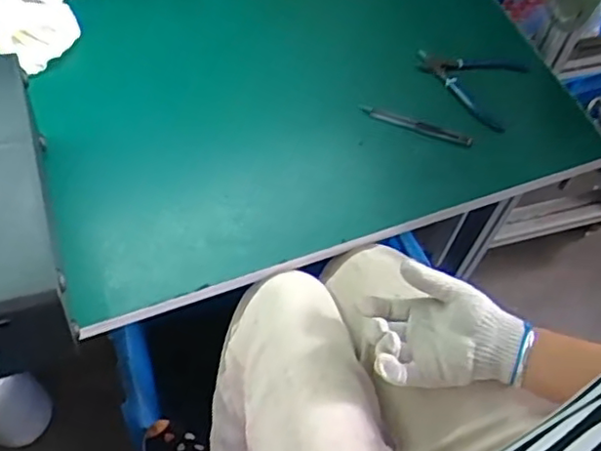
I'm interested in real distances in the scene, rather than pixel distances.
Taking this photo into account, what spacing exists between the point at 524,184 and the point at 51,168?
550mm

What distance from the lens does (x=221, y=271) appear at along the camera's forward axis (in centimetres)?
67.4

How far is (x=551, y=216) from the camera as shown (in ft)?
4.651

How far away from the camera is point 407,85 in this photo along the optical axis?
82.9 centimetres

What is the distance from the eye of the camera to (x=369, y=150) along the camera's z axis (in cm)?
79.0

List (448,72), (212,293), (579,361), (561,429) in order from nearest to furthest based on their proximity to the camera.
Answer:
(561,429) → (579,361) → (212,293) → (448,72)

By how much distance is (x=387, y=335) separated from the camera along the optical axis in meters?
0.601

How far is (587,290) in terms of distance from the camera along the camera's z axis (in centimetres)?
154.4

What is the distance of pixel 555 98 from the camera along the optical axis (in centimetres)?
82.7

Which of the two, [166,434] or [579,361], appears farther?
[166,434]

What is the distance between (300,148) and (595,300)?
0.863m

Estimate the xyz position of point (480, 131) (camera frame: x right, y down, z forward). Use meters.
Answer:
(0.222, -0.116, 0.791)

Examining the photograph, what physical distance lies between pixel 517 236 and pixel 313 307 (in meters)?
0.891

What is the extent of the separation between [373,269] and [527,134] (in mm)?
276

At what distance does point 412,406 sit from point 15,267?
0.396 m

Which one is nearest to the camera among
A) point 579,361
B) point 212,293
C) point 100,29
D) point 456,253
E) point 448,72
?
point 579,361

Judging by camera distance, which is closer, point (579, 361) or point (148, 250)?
point (579, 361)

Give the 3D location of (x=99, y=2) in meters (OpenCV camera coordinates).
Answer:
(-0.280, -0.310, 0.892)

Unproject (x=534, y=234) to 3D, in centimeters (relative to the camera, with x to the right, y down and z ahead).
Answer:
(52.0, 2.1, 142.8)

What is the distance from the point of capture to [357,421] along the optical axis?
612mm

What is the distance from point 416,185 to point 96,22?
52.6cm

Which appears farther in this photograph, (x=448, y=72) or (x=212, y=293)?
(x=448, y=72)

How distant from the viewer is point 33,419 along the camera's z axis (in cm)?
125.1
